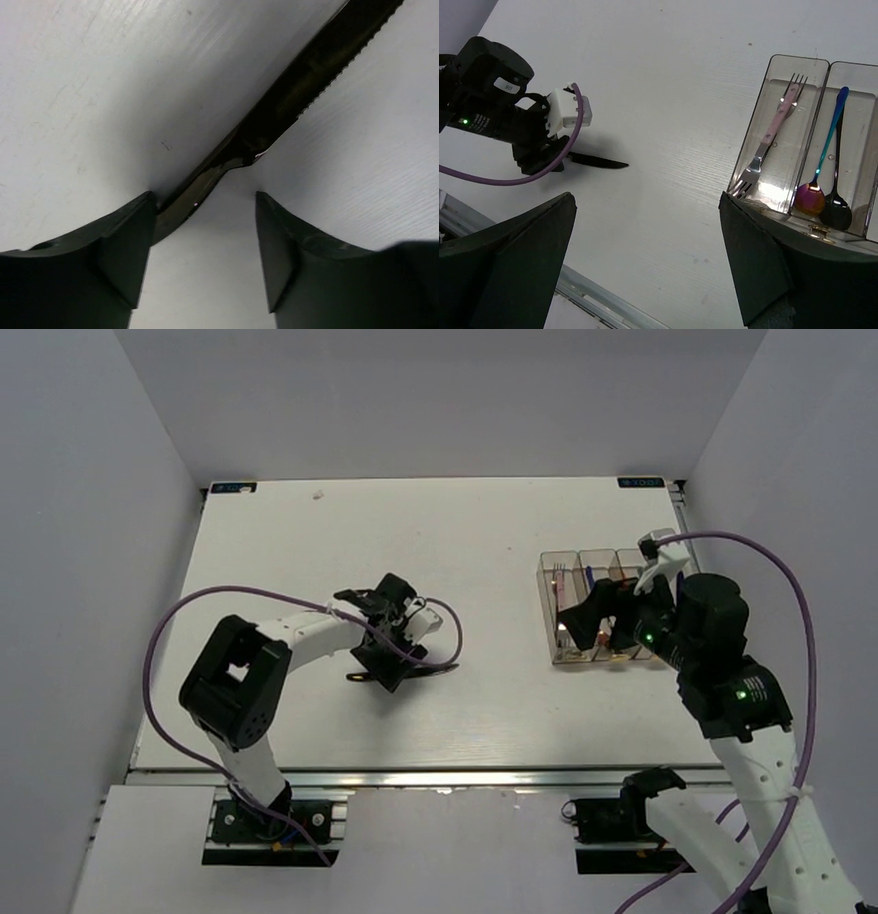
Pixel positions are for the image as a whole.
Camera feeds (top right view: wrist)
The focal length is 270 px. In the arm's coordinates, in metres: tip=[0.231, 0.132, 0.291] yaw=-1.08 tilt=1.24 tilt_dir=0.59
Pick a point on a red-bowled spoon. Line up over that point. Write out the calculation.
Red-bowled spoon: pixel (810, 199)
Going straight down, the gripper lands at: (708, 239)
Error right in the image ~ 0.139 m
Error up in the image ~ 0.046 m
Image right, in the arm's axes = (cos(yaw), sin(yaw)) = (cos(-1.08), sin(-1.08)) = (0.471, -0.882)
Image up, in the arm's axes = (-sin(yaw), cos(yaw)) = (0.882, 0.471)
Move = error right * image right + error up * image up = 0.139 * (0.471, -0.882) + 0.046 * (0.882, 0.471) = (0.106, -0.101) m
Goal = tip + move = (0.231, 0.132) + (0.106, -0.101) = (0.337, 0.031) m
Length of the move = sqrt(0.106**2 + (-0.101)**2) = 0.146 m
Already lined up (within 0.02 m)? 0.146 >= 0.02, so no
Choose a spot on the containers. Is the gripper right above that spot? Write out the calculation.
Containers: pixel (800, 60)
Going straight down, the gripper lands at: (708, 239)
Error right in the image ~ 0.156 m
Error up in the image ~ 0.249 m
Image right, in the arm's axes = (cos(yaw), sin(yaw)) = (cos(-1.08), sin(-1.08)) = (0.471, -0.882)
Image up, in the arm's axes = (-sin(yaw), cos(yaw)) = (0.882, 0.471)
Move = error right * image right + error up * image up = 0.156 * (0.471, -0.882) + 0.249 * (0.882, 0.471) = (0.293, -0.020) m
Goal = tip + move = (0.231, 0.132) + (0.293, -0.020) = (0.524, 0.112) m
Length of the move = sqrt(0.293**2 + (-0.020)**2) = 0.294 m
Lined up (within 0.02 m)? 0.294 >= 0.02, so no
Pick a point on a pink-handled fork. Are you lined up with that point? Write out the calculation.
Pink-handled fork: pixel (773, 129)
Going straight down, the gripper lands at: (708, 239)
Error right in the image ~ 0.106 m
Error up in the image ~ 0.147 m
Image right, in the arm's axes = (cos(yaw), sin(yaw)) = (cos(-1.08), sin(-1.08)) = (0.471, -0.882)
Image up, in the arm's axes = (-sin(yaw), cos(yaw)) = (0.882, 0.471)
Move = error right * image right + error up * image up = 0.106 * (0.471, -0.882) + 0.147 * (0.882, 0.471) = (0.180, -0.024) m
Goal = tip + move = (0.231, 0.132) + (0.180, -0.024) = (0.411, 0.108) m
Length of the move = sqrt(0.180**2 + (-0.024)**2) = 0.182 m
Lined up (within 0.02 m)? 0.182 >= 0.02, so no
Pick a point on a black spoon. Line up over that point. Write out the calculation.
Black spoon: pixel (837, 209)
Going straight down, the gripper lands at: (708, 239)
Error right in the image ~ 0.170 m
Error up in the image ~ 0.033 m
Image right, in the arm's axes = (cos(yaw), sin(yaw)) = (cos(-1.08), sin(-1.08)) = (0.471, -0.882)
Image up, in the arm's axes = (-sin(yaw), cos(yaw)) = (0.882, 0.471)
Move = error right * image right + error up * image up = 0.170 * (0.471, -0.882) + 0.033 * (0.882, 0.471) = (0.109, -0.134) m
Goal = tip + move = (0.231, 0.132) + (0.109, -0.134) = (0.340, -0.002) m
Length of the move = sqrt(0.109**2 + (-0.134)**2) = 0.173 m
Already lined up (within 0.02 m)? 0.173 >= 0.02, so no
